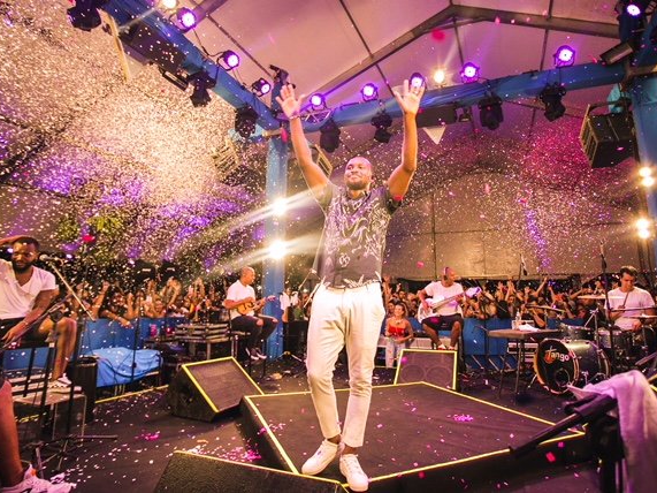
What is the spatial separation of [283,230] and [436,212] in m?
6.89

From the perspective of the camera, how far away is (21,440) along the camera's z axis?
146 inches

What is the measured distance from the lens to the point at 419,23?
28.3 feet

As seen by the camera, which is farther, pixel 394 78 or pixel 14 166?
pixel 394 78

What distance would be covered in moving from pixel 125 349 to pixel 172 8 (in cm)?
601

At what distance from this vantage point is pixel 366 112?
9.09 metres

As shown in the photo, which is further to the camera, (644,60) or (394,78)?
(394,78)

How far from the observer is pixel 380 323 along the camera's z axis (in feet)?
8.64

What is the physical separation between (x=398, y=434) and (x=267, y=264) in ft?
21.0

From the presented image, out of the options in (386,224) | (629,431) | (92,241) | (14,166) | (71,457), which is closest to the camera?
(629,431)

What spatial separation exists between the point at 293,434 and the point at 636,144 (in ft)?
26.9

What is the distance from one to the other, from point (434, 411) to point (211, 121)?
9172mm

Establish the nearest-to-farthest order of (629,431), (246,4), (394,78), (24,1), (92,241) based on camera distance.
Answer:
(629,431), (92,241), (24,1), (246,4), (394,78)

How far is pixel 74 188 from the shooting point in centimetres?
981

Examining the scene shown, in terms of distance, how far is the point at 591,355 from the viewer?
538cm

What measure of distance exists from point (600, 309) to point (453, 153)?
8469mm

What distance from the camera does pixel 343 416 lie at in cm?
360

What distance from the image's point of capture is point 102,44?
7.02m

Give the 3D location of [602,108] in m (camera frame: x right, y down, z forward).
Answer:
(7.60, -3.82, 10.44)

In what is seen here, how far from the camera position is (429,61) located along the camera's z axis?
9644mm

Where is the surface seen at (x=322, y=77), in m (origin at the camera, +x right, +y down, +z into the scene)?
(-0.14, -4.22, 9.55)

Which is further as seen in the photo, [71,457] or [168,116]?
[168,116]

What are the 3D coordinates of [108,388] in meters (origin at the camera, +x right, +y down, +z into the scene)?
(-3.64, 2.35, 6.38)
